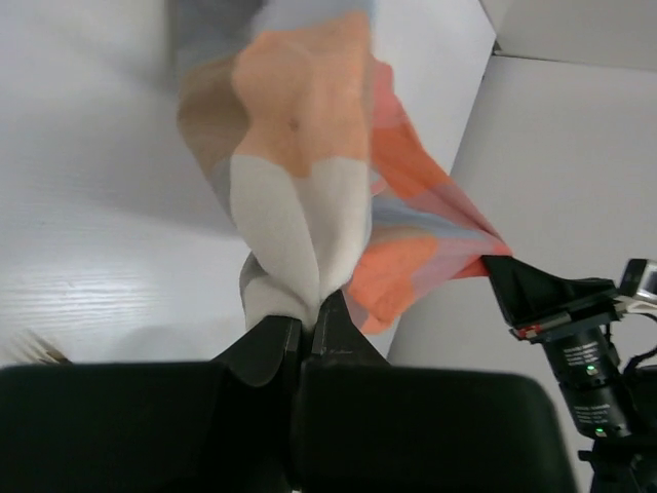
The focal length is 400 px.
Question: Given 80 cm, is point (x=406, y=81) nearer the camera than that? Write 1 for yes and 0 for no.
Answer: 1

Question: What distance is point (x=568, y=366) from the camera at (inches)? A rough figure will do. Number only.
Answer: 15

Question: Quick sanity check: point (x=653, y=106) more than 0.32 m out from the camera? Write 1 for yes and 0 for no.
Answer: 1

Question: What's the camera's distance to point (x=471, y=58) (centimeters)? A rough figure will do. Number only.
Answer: 71

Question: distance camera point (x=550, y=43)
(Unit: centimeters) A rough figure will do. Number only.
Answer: 72

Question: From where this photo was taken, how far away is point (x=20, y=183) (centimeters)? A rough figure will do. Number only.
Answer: 25

